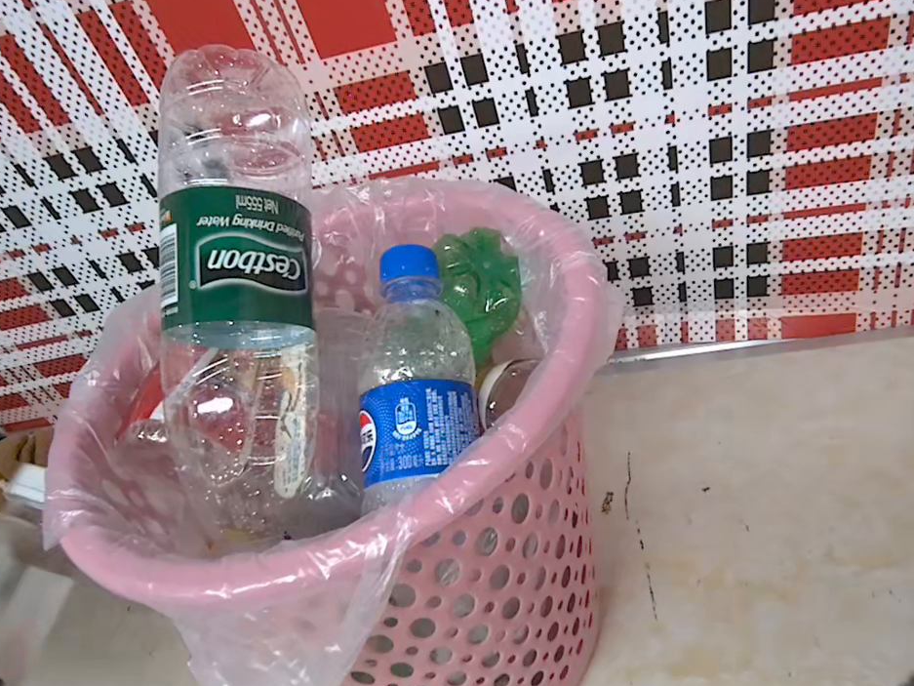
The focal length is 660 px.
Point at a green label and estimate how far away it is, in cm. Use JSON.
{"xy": [233, 235], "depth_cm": 28.7}
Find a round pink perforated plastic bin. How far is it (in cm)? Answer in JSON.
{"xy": [467, 666], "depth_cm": 32.1}
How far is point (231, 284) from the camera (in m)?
0.283
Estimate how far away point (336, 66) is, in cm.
52.1
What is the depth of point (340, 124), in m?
0.552
